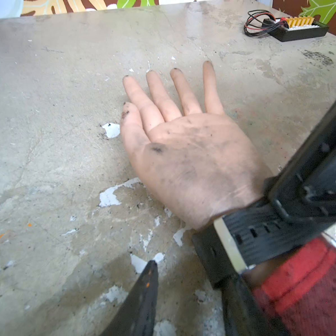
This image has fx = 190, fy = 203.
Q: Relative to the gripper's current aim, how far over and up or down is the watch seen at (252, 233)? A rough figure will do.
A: right 1 inch; up 1 inch
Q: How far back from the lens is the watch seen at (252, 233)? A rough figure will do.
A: around 3 inches
